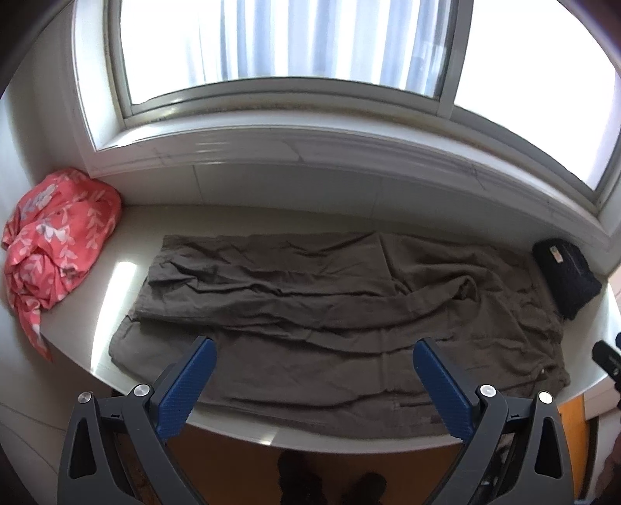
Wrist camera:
In camera coordinates, the spot at pixel (286, 192) has a depth of 46.9 cm.
In camera coordinates, the spot at pixel (499, 193) has a depth of 35.4 cm.
In camera coordinates, the spot at pixel (462, 160) has a depth of 33.0 cm.
In camera coordinates, the spot at pixel (359, 373) has a depth of 31.5 cm.
In camera coordinates, the spot at pixel (132, 352) has a depth of 30.0 cm.
In camera coordinates, the spot at pixel (493, 350) has a depth of 30.3 cm.
The segment joining the spot at pixel (493, 350) and the spot at pixel (462, 160) has a length of 34.0 cm.
